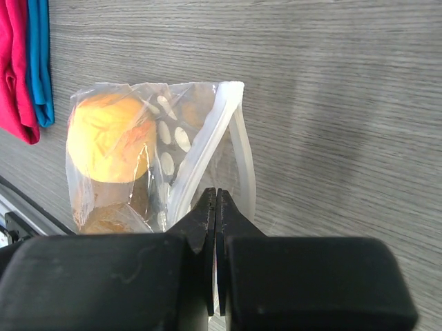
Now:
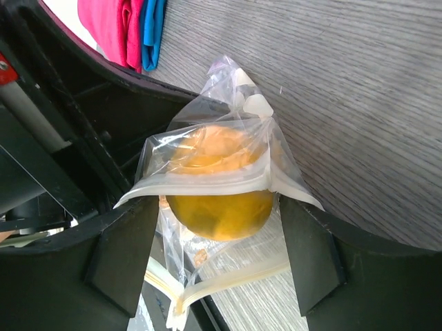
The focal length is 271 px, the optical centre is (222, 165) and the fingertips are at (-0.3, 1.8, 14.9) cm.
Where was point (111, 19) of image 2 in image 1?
out of view
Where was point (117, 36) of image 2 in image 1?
[5, 101]
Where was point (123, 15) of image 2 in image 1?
[7, 82]
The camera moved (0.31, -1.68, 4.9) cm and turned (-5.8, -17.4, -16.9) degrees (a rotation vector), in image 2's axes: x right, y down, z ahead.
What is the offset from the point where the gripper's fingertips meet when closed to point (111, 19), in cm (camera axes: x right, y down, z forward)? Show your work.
In image 1: out of view, so can't triangulate
Estimated depth ~ 27.8 cm
Right of the camera ~ -11.5 cm
Down from the camera ~ -15.1 cm
From the fingertips = (right, down, depth) - fingertips = (-11.5, -15.1, 27.8) - (-0.3, 1.8, 14.9) = (-11.2, -16.9, 12.9) cm
Between the fingers? no
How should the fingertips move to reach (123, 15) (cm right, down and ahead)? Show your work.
In image 1: (7, 82)
Lens distortion: small
Without the rotation = (7, 82) rotated by (5.8, 17.4, 16.9) degrees = (142, 25)
Shift in x = 142 - 123 = 19 px
Pixels from centre = 142 - 222 = -80 px
Depth = (focal length * move right - pixels from centre * move ahead) / shift = (271 * 0.31 - (-80) * 4.9) / 19 = (84.01 - (-392)) / 19 = 476.01 / 19 = 25.1 cm
Right of the camera ~ -9.3 cm
Down from the camera ~ -14.0 cm
From the fingertips = (right, down, depth) - fingertips = (-9.3, -14.0, 25.1) - (-0.3, 1.8, 14.9) = (-9.0, -15.8, 10.2) cm
Between the fingers? no
